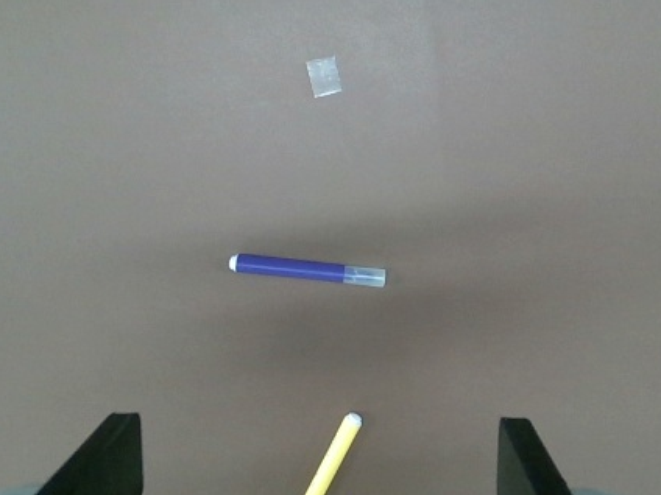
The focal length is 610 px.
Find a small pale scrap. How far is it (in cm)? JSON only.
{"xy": [326, 83], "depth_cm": 49.7}
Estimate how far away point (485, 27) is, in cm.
49.2
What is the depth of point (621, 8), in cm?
49.0
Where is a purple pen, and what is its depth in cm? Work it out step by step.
Position in the image: (242, 262)
Edge pixels: (229, 261), (384, 278)
Size in pixels = sqrt((384 - 229)^2 + (278 - 261)^2) = 156 px
Real size ≈ 13.3 cm
Distance = focal length * real size / size in pixels = 610 * 13.3 / 156 = 52.0 cm
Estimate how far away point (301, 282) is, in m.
0.520
